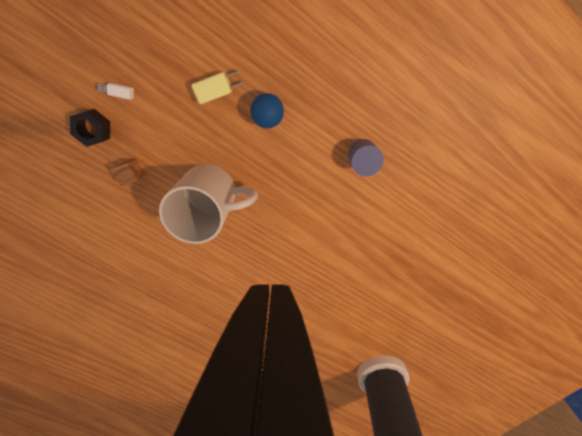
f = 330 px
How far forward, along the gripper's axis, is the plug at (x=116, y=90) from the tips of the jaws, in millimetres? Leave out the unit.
300
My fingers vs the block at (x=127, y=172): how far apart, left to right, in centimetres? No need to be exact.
left: 20
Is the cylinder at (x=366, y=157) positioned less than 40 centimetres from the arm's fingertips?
yes
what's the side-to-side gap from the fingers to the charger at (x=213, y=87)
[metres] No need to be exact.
left: 0.08
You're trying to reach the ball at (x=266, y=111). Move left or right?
left
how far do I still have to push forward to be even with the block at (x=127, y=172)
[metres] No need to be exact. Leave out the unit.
0.29
